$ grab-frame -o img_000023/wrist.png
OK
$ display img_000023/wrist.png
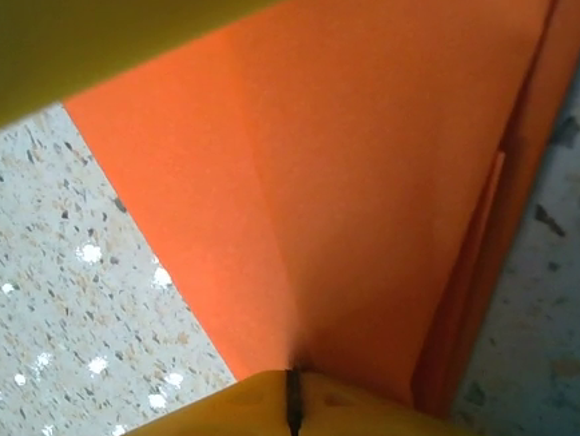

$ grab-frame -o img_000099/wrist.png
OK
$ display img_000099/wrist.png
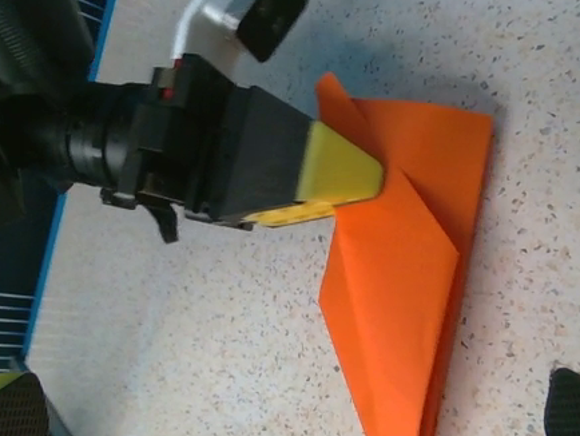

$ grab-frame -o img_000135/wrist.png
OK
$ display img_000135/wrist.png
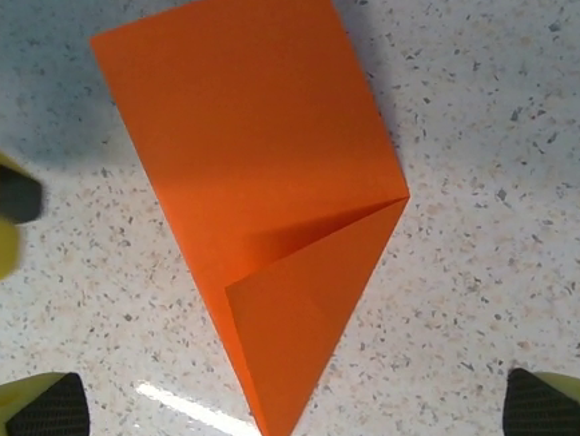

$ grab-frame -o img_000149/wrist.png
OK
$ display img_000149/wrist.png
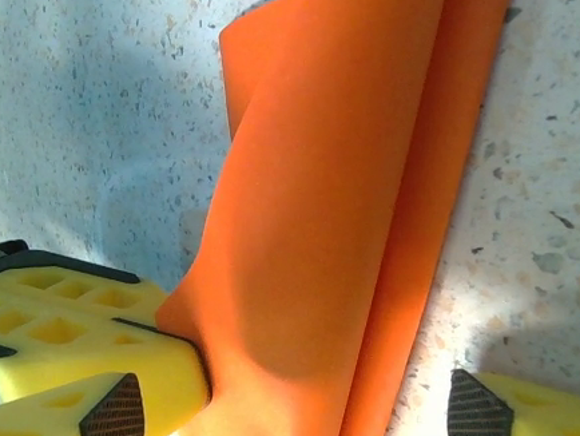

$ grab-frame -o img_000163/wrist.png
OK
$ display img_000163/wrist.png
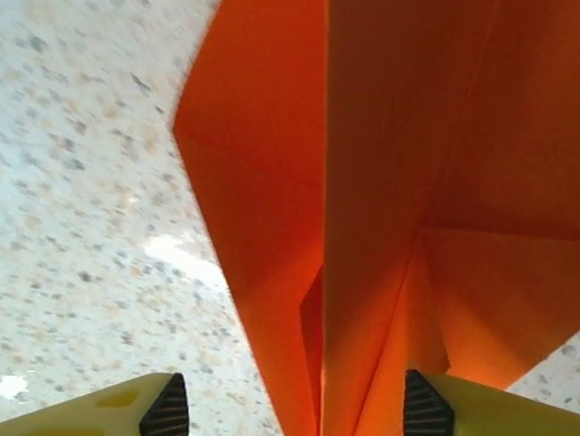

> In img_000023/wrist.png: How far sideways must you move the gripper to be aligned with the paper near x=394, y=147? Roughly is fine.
right 1 centimetre
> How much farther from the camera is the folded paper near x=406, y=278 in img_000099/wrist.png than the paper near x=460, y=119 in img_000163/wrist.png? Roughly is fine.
12 centimetres
